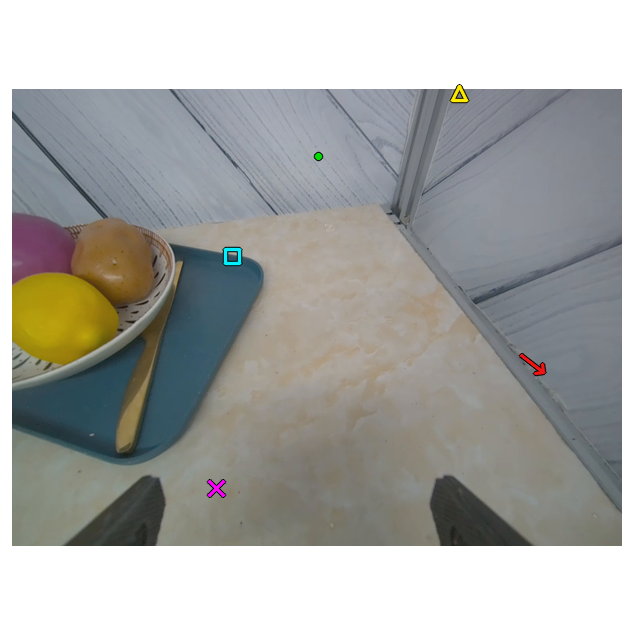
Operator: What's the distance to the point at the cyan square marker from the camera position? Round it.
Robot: 31 centimetres.
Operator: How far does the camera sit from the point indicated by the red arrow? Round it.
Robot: 29 centimetres.
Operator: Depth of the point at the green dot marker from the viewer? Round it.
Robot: 40 centimetres.
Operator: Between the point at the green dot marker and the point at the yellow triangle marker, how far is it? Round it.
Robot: 19 centimetres.
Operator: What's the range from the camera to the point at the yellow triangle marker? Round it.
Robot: 35 centimetres.
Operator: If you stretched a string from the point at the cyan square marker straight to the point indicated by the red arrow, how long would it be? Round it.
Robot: 35 centimetres.
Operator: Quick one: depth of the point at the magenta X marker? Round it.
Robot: 17 centimetres.
